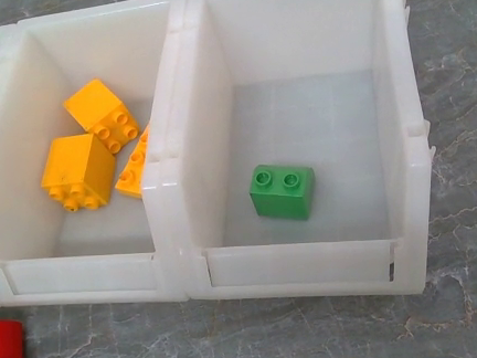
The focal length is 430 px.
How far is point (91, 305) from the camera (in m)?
0.28
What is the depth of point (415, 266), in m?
0.20
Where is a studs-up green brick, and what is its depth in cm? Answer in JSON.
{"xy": [279, 189], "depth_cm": 24.3}
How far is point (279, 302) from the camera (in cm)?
24.9
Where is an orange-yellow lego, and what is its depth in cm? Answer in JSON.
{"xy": [103, 115], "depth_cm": 29.4}
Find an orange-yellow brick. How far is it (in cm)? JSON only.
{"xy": [127, 186], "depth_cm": 29.0}
